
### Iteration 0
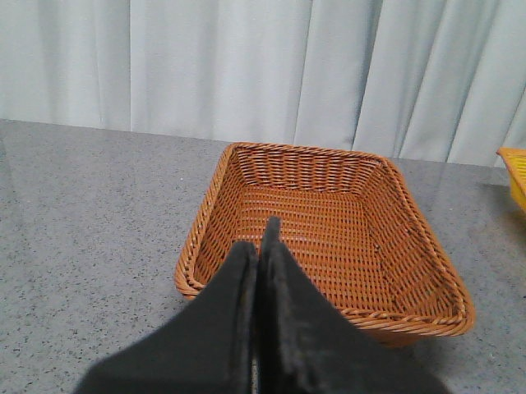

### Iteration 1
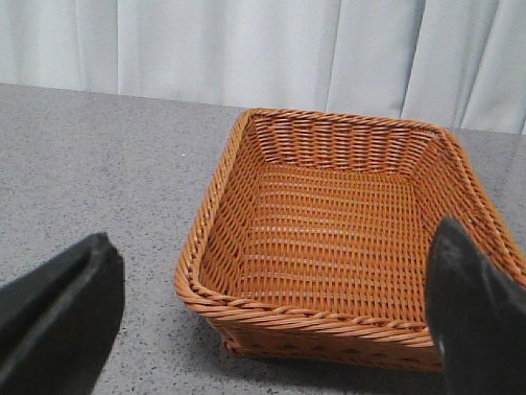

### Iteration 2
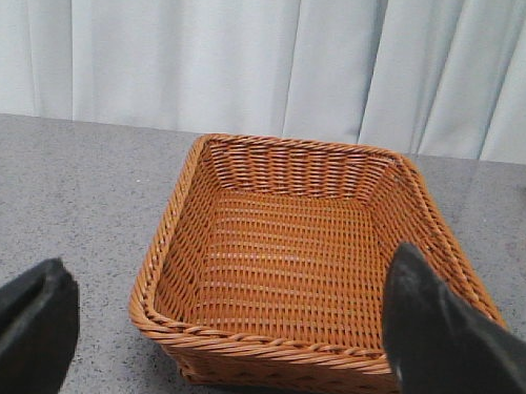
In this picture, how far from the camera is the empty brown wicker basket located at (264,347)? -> approximately 30.1 cm
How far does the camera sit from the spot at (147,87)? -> approximately 74.6 cm
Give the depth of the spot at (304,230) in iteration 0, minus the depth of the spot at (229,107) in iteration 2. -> -26.9 cm
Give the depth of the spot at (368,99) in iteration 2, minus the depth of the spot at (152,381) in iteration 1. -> 40.4 cm
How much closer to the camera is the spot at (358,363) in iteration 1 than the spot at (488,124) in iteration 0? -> 40.0 cm
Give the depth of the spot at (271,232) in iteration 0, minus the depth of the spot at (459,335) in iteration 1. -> 3.4 cm
